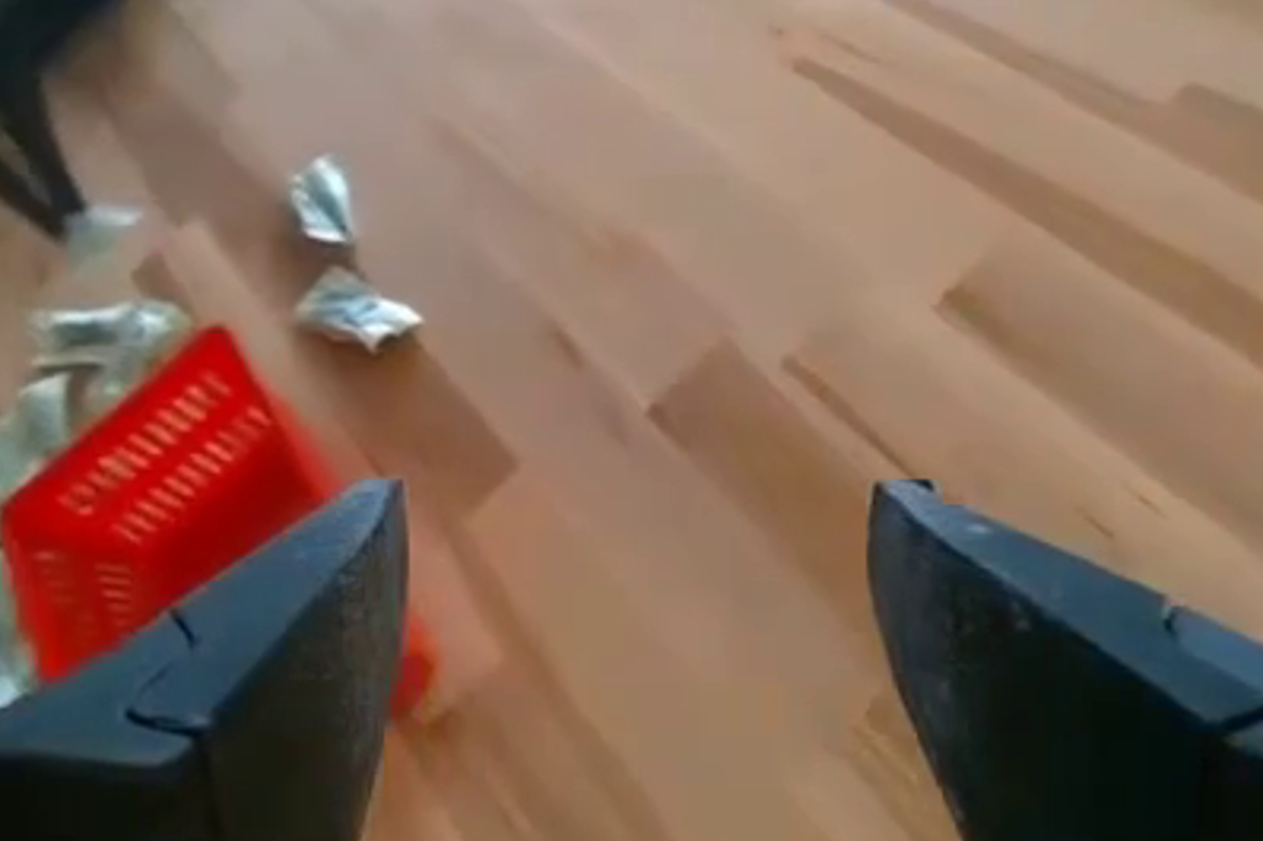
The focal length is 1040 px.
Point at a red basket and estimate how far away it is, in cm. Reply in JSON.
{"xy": [188, 480], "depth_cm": 40.3}
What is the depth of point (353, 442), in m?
0.399
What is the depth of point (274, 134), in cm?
50.6
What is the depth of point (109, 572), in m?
0.402
